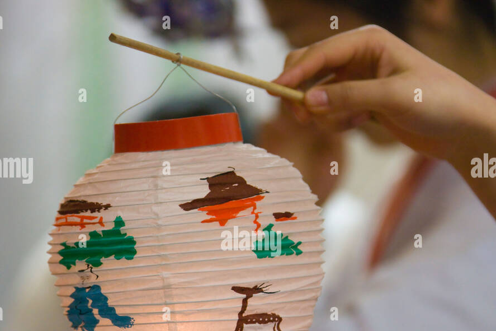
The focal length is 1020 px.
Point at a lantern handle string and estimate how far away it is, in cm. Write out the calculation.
Position in the image: (163, 82)
Opposite edges: (115, 118), (230, 101)
Span in pixels = √((230 − 115)² + (118 − 101)²) = 116 px
Physical span ≈ 9.4 cm
Distance = focal length × physical span / span in pixels = 1020 × 9.4 / 116 = 82.7 cm
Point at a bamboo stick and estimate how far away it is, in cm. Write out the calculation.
Position in the image: (209, 67)
Opposite edges: (109, 36), (302, 97)
Span in pixels = √((302 − 109)² + (97 − 36)²) = 202 px
Physical span ≈ 16.5 cm
Distance = focal length × physical span / span in pixels = 1020 × 16.5 / 202 = 83.3 cm
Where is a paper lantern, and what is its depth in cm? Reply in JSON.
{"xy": [189, 283], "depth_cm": 76.0}
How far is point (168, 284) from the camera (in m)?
0.758
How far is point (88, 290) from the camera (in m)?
0.781
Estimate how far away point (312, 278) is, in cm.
80.0
